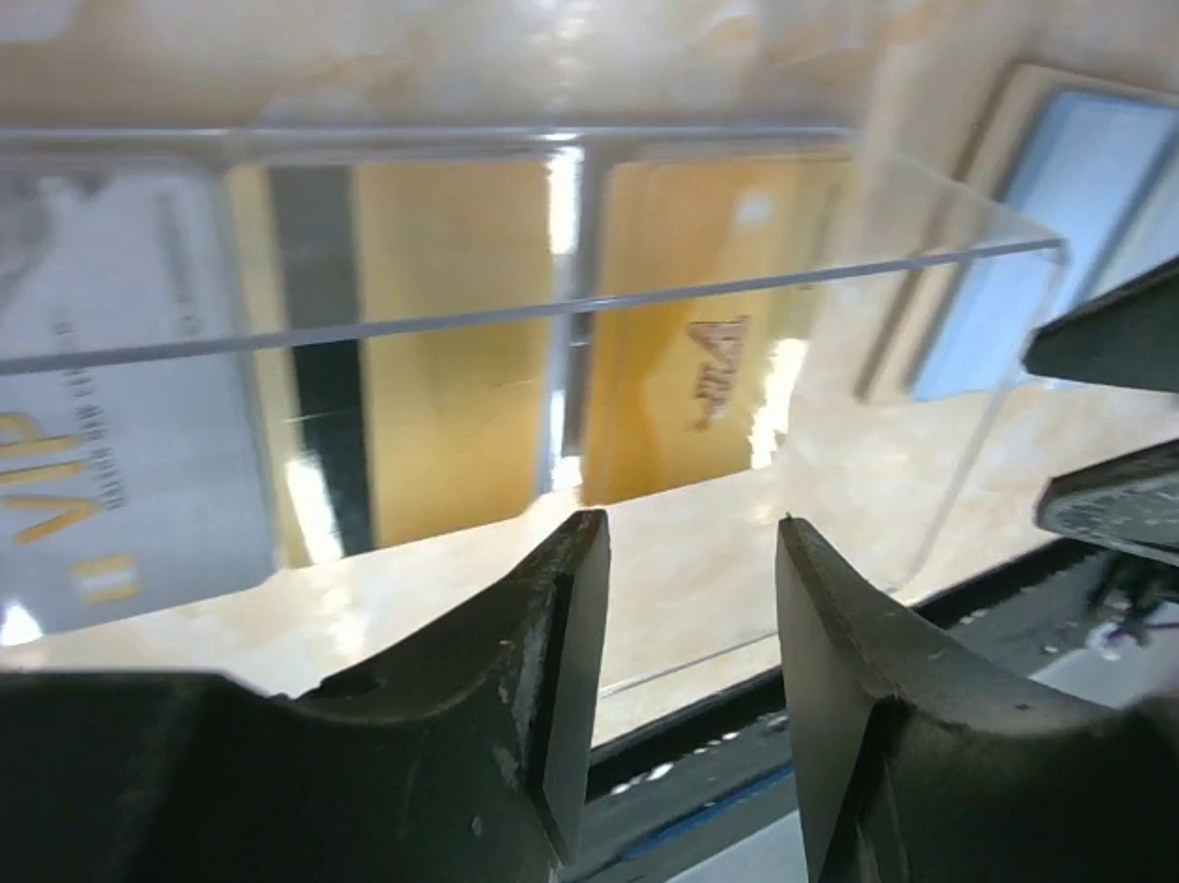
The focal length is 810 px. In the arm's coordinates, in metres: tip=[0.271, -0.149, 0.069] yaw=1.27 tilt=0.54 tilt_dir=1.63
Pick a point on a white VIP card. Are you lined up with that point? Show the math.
White VIP card: pixel (75, 517)
Spot straight below the gripper: (566, 381)
Error right in the image: about -0.098 m
Error up in the image: about 0.003 m
Image right, in the arm's axes = (cos(yaw), sin(yaw)) = (cos(1.27), sin(1.27)) = (0.296, 0.955)
Image up, in the arm's axes = (-sin(yaw), cos(yaw)) = (-0.955, 0.296)
Move = error right * image right + error up * image up = -0.098 * (0.296, 0.955) + 0.003 * (-0.955, 0.296) = (-0.032, -0.093) m
New position = tip + move = (0.271, -0.149) + (-0.032, -0.093) = (0.239, -0.242) m
Distance to move = sqrt((-0.032)^2 + (-0.093)^2) = 0.098 m
Lined up (within 0.02 m)? 0.098 >= 0.02, so no
